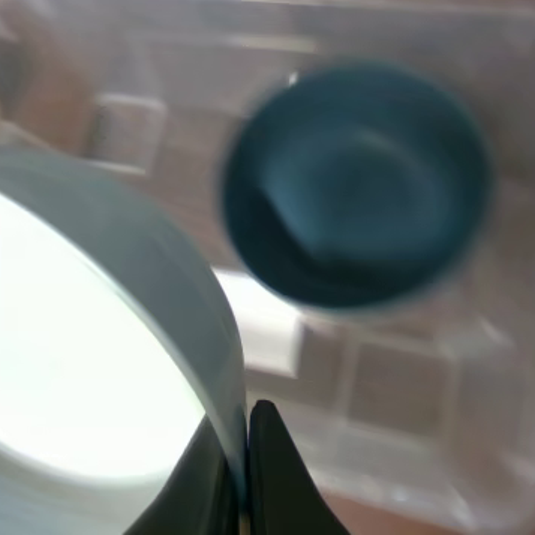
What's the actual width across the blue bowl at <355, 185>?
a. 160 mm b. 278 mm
a
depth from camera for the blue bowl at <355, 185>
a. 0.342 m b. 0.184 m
a
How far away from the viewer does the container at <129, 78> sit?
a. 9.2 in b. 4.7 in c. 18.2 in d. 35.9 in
c
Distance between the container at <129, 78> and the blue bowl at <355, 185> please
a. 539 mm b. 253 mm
b
